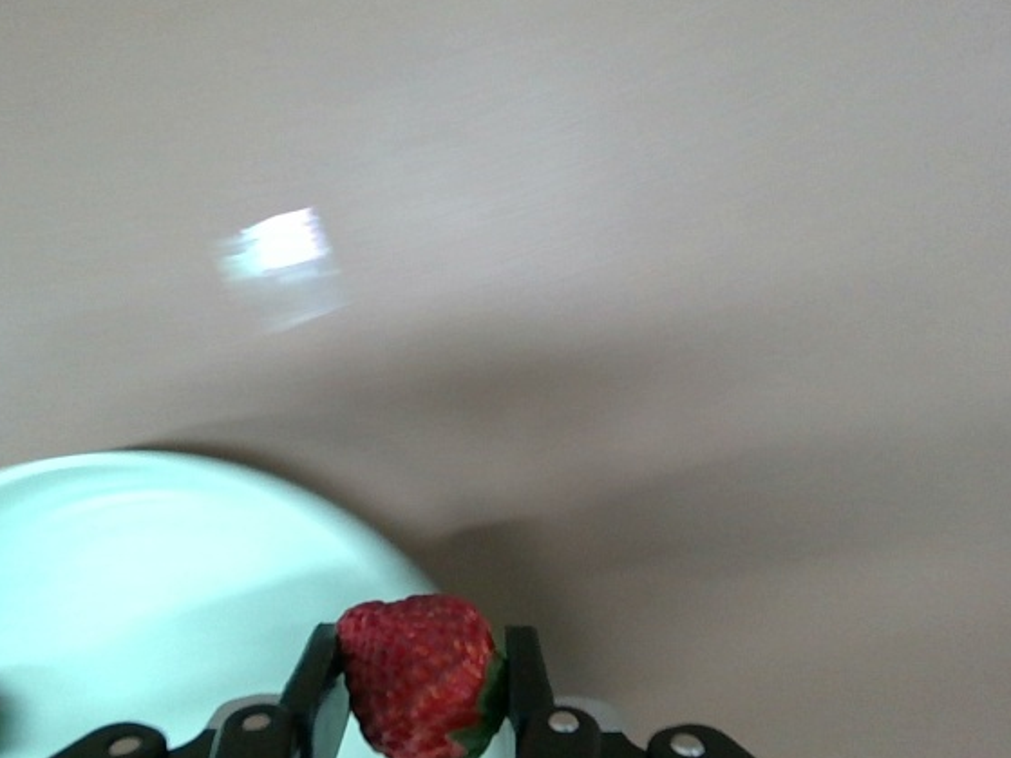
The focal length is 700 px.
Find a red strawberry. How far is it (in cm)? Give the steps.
Position in the image: (420, 659)
Edges: (351, 697), (504, 669)
Size in pixels = √((504 - 351)² + (697 - 669)²) = 156 px
Real size ≈ 3.1 cm
Depth = focal length · real size / size in pixels = 700 · 3.1 / 156 = 13.9 cm
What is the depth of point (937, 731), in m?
0.220
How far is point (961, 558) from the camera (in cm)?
21.1
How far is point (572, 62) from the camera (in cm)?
19.2
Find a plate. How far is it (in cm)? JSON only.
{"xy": [114, 587], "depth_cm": 21.3}
